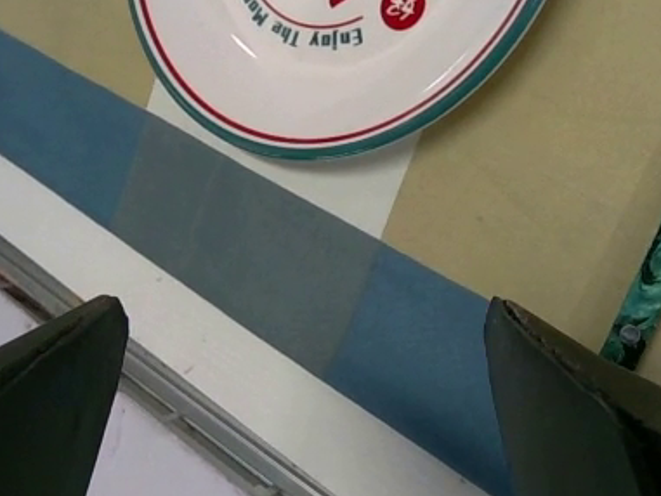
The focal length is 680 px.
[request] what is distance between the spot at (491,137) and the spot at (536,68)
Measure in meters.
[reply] 0.028 m
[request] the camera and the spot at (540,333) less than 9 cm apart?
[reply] no
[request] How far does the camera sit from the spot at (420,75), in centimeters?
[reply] 24.8 cm
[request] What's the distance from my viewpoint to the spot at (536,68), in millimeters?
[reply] 236 mm
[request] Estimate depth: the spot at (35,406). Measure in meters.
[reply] 0.105 m
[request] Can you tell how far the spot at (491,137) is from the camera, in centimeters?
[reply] 24.5 cm
